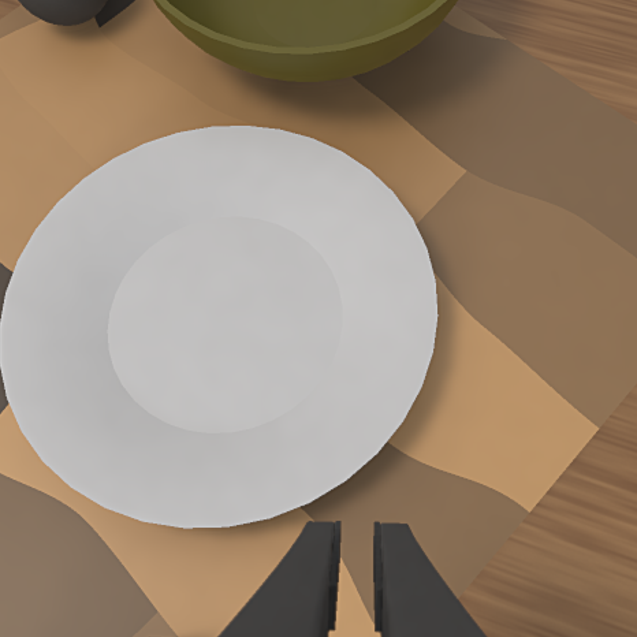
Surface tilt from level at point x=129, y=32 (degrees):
0 degrees
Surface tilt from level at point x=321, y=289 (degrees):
0 degrees
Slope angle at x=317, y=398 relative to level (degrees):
27 degrees
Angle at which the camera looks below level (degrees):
66 degrees
